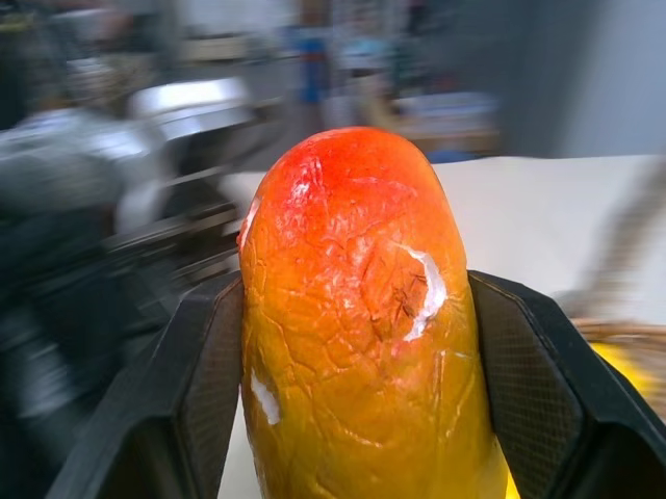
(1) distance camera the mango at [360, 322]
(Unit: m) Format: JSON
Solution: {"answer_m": 0.071}
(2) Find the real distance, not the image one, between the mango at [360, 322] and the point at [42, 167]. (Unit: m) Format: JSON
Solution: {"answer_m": 0.260}
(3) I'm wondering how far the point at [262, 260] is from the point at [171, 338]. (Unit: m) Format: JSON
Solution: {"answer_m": 0.023}
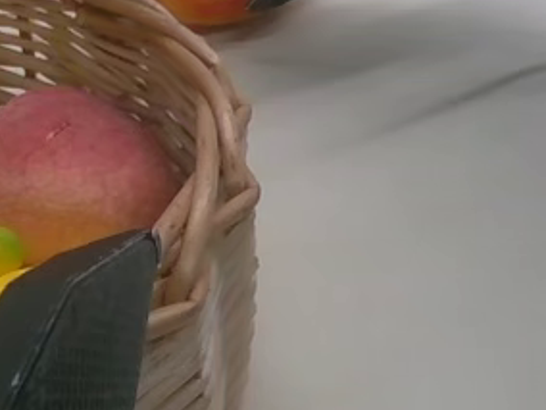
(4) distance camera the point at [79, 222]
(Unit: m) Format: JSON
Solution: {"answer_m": 0.209}
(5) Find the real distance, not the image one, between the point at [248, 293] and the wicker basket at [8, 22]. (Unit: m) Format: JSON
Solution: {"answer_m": 0.126}
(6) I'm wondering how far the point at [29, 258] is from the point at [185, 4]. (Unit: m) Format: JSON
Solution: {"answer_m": 0.228}
